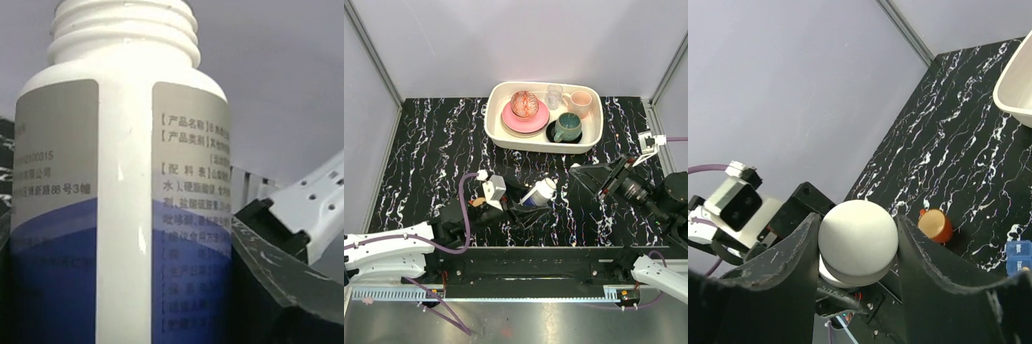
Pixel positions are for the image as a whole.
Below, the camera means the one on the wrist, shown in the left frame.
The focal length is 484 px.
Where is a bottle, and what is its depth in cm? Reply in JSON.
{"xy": [122, 223], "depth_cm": 8.9}
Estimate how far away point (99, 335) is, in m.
0.086
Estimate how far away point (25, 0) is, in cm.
72.2
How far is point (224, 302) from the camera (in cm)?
7.6
